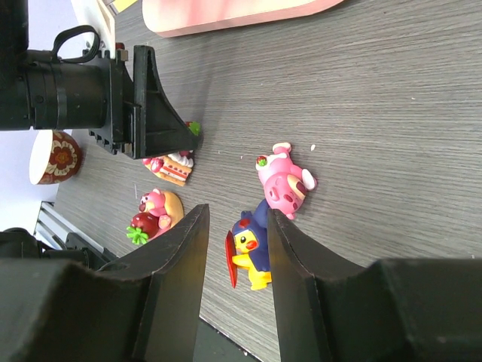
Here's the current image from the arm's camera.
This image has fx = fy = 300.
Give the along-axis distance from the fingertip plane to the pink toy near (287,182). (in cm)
6cm

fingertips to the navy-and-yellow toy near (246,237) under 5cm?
no

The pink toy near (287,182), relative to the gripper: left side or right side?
right

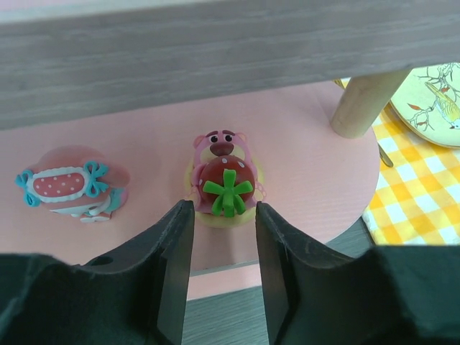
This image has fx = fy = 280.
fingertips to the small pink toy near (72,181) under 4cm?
no

